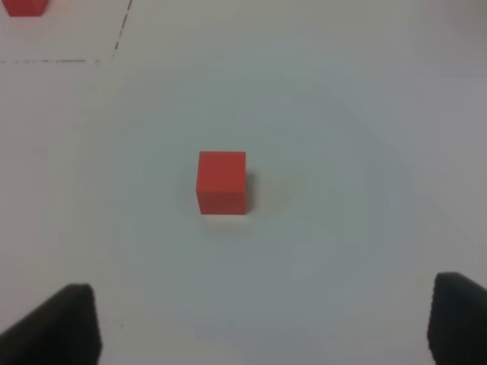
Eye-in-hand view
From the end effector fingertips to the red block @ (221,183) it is 220 millimeters.
